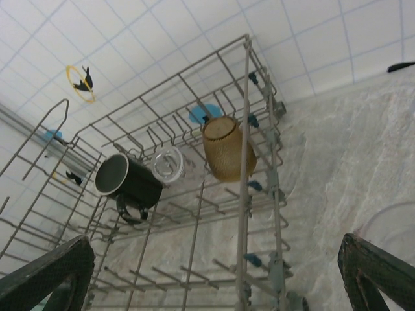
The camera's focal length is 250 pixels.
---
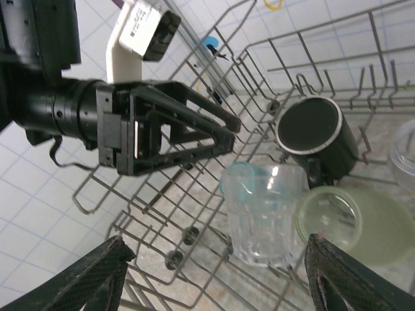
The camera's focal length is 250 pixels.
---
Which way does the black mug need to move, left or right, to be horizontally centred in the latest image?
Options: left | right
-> left
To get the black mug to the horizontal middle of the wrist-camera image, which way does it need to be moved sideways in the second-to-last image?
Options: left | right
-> right
